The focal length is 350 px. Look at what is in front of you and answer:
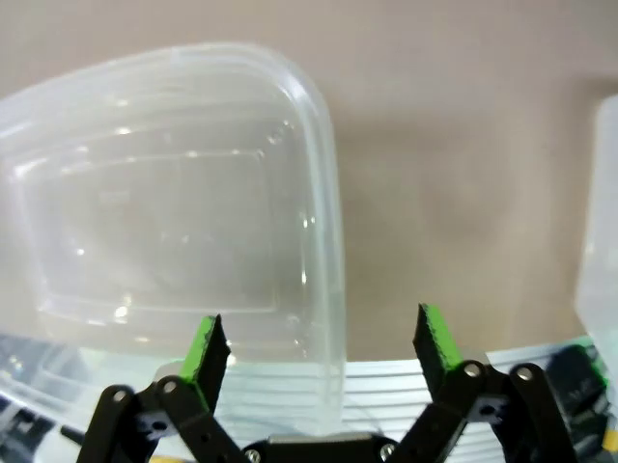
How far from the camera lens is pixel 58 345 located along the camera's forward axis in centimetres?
29.3

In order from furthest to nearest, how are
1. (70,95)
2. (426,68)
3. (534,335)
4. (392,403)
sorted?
(392,403), (534,335), (70,95), (426,68)

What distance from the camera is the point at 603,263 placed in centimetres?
20.1

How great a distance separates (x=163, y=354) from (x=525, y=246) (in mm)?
293

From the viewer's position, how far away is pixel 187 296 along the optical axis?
0.246 meters

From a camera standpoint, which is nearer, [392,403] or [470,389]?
[470,389]

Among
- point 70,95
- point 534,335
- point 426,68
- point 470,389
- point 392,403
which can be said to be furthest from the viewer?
point 392,403

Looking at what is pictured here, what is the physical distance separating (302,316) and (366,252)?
0.213 feet

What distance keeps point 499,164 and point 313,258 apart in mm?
133

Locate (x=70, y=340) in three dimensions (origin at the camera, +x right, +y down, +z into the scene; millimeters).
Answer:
(-241, 102, 285)

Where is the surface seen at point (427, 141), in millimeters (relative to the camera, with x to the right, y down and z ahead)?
(69, -57, 193)

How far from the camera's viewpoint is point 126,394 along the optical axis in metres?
0.089

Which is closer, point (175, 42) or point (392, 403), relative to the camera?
point (175, 42)

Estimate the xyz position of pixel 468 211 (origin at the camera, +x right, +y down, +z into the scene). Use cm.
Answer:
(10.0, -1.7, 20.4)

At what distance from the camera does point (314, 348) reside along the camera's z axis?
250 millimetres

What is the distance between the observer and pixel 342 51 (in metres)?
0.180

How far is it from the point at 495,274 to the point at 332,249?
0.114 metres

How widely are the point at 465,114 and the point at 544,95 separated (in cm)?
5.8

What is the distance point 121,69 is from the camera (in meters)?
0.195

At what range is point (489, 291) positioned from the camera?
220 mm

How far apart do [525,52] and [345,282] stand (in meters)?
0.191

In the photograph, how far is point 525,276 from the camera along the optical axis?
0.213 m

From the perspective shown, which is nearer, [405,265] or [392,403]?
[405,265]
